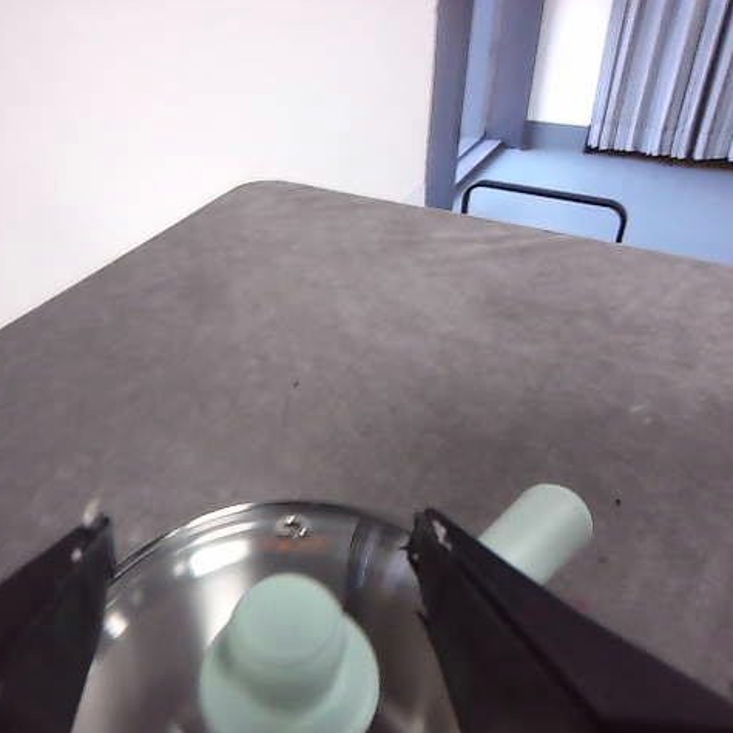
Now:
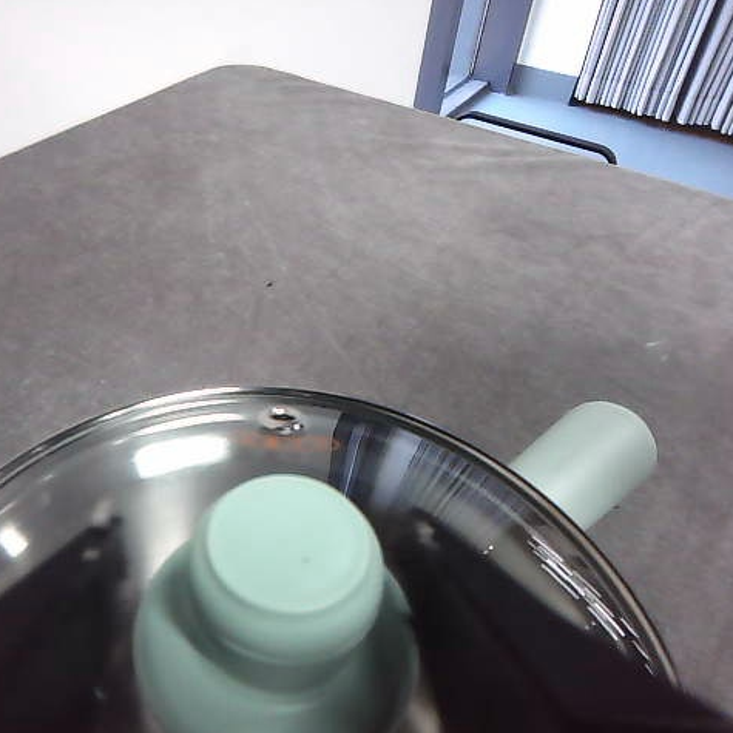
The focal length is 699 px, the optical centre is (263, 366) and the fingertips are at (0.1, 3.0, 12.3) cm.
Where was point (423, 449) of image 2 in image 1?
[398, 542]
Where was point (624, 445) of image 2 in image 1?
[563, 520]
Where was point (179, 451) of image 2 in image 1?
[221, 554]
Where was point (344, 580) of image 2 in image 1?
[319, 638]
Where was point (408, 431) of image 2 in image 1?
[383, 527]
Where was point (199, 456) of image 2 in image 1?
[235, 557]
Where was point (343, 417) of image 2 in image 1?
[335, 519]
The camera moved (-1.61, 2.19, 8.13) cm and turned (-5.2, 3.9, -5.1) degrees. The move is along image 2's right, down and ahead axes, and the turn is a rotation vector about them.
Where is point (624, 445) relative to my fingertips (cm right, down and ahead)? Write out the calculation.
Same point in image 1: (563, 520)
Lens distortion: small
Without the rotation = (563, 520) rotated by (5.2, -3.9, 5.1) degrees = (492, 474)
Disparity in x = 492 − 624 = -132 px
Pixels from centre = 492 − 263 = 229 px
Depth = (focal length × move right − pixels from centre × move ahead) ÷ disparity = (699 × (-1.61) − 229 × 8.13) ÷ (-132) = (-1125.39 − 1861.77) ÷ (-132) = -2987.16 ÷ (-132) = 22.6 cm
Right of the camera = (x − centre x) × depth ÷ focal length = (624 − 263) × 22.6 ÷ 699 = 11.7 cm
Down from the camera = (y − centre y) × depth ÷ focal length = (445 − 366) × 22.6 ÷ 699 = 2.6 cm
Offset = (right, down, depth) − fingertips = (11.7, 2.6, 22.6) − (0.1, 3.0, 12.3) = (11.6, -0.4, 10.3) cm
If I closed now, would that point be between the fingertips? no
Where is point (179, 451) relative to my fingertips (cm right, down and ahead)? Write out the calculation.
Same point in image 1: (221, 554)
Lens distortion: small
Without the rotation = (221, 554) rotated by (5.2, -3.9, 5.1) degrees = (161, 482)
Disparity in y = 482 − 451 = 31 px
Pixels from centre = 482 − 366 = 116 px
Depth = (focal length × move down − pixels from centre × move ahead) ÷ disparity = (699 × 2.19 − 116 × 8.13) ÷ 31 = (1530.81 − 943.08) ÷ 31 = 587.73 ÷ 31 = 19.0 cm
Right of the camera = (x − centre x) × depth ÷ focal length = (179 − 263) × 19.0 ÷ 699 = -2.3 cm
Down from the camera = (y − centre y) × depth ÷ focal length = (451 − 366) × 19.0 ÷ 699 = 2.3 cm
Offset = (right, down, depth) − fingertips = (-2.3, 2.3, 19.0) − (0.1, 3.0, 12.3) = (-2.4, -0.7, 6.7) cm
If I closed now, would that point be between the fingertips? no
